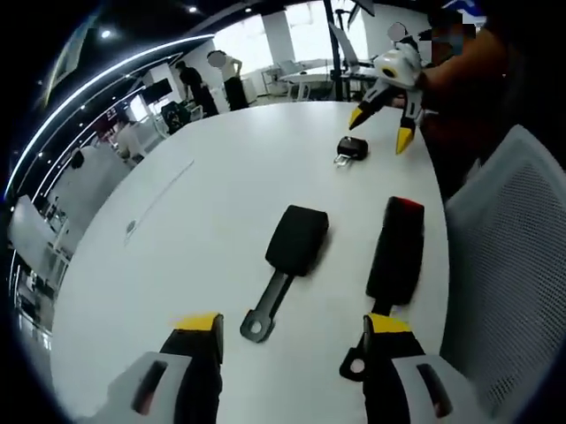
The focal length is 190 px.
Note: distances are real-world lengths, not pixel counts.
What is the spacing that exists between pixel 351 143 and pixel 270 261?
0.249 metres

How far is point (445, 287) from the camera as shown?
151 mm

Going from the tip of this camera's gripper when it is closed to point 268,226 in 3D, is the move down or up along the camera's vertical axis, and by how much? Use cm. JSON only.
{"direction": "up", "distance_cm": 5.4}

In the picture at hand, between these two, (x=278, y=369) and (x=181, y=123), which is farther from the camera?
(x=181, y=123)

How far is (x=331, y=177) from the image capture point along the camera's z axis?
11.40 inches

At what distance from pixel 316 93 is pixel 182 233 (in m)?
2.191

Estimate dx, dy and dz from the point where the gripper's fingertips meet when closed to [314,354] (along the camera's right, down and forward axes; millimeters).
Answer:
(18, 67, 31)

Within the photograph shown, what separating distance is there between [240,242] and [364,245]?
0.519 feet

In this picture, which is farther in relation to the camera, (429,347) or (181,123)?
(181,123)

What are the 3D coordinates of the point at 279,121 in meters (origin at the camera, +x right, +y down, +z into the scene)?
(-0.034, -0.295, 0.484)

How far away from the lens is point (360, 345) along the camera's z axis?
14.0 cm

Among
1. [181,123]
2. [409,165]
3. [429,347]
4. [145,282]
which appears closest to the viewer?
[429,347]

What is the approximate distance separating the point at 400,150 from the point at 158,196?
53.0 cm

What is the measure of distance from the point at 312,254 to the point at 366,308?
0.270 ft

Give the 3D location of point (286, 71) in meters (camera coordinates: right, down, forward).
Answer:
(-0.072, -1.956, 1.821)

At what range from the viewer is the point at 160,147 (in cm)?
66.5

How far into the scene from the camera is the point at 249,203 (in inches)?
11.33

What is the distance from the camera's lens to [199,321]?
85 millimetres

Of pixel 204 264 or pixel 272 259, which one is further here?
pixel 204 264

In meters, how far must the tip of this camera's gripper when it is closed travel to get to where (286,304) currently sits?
0.074

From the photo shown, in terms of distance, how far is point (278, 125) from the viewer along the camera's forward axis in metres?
0.465

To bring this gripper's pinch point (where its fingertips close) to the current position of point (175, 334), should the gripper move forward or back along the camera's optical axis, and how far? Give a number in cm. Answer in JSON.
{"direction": "back", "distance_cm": 4.5}

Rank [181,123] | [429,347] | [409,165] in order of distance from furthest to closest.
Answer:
1. [181,123]
2. [409,165]
3. [429,347]

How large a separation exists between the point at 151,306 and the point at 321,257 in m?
0.257

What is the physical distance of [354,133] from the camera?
37.2 cm

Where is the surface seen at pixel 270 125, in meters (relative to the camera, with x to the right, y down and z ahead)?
(-0.060, -0.274, 0.475)

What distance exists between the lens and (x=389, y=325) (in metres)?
0.078
